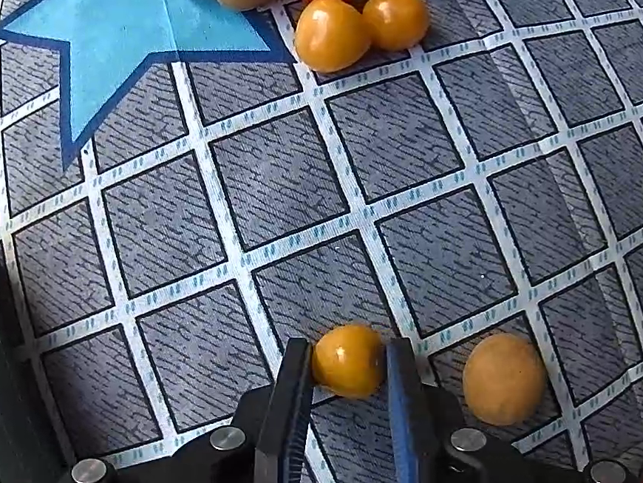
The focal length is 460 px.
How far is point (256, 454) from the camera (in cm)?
7.4
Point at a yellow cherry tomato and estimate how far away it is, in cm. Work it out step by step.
Pixel: (346, 361)
Opposite edges: (347, 323), (347, 399)
Size in pixels = 399 - 323 = 76 px
Physical size ≈ 2.0 cm
Distance from the camera = focal length * physical size / size in pixels = 460 * 2.0 / 76 = 12.1 cm
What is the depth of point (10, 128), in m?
0.14
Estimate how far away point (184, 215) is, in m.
0.14
